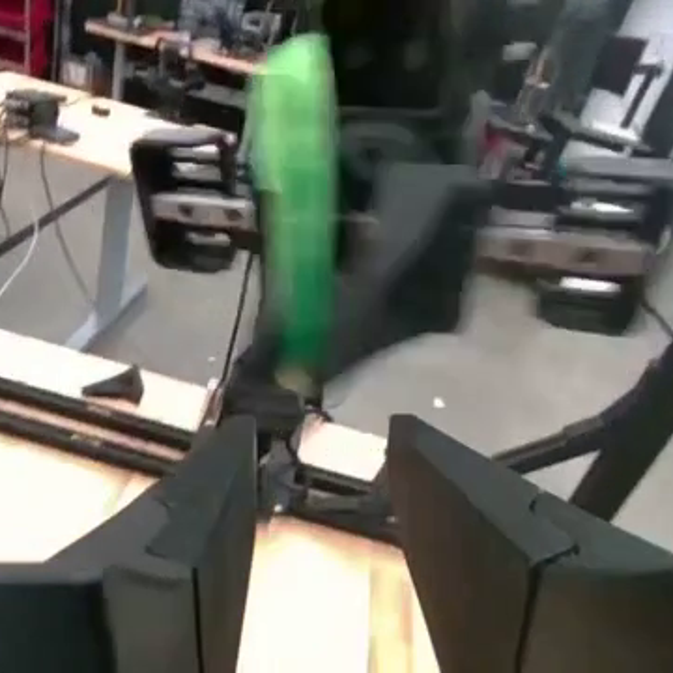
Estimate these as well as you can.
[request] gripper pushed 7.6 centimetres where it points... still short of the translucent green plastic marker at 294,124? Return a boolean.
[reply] false
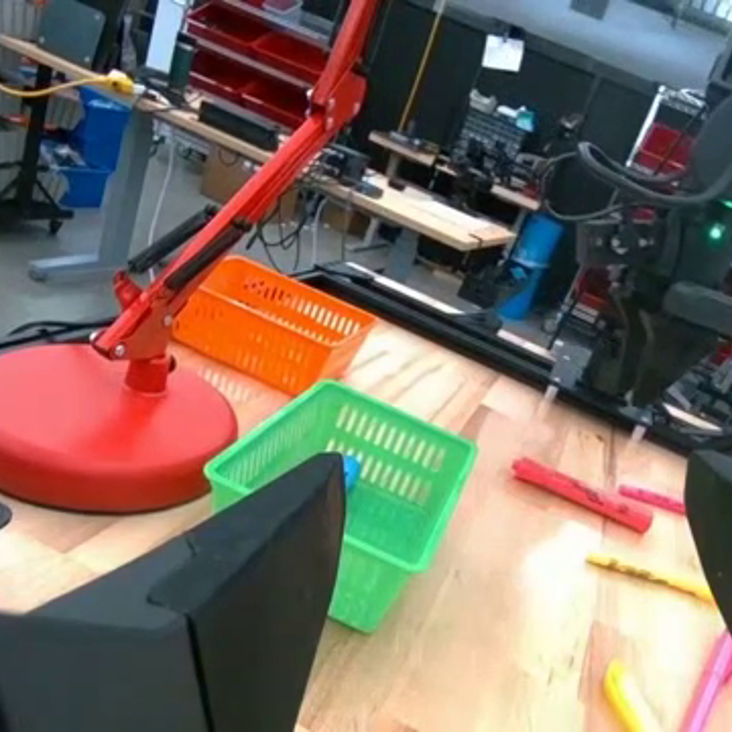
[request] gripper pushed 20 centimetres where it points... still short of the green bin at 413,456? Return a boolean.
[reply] true
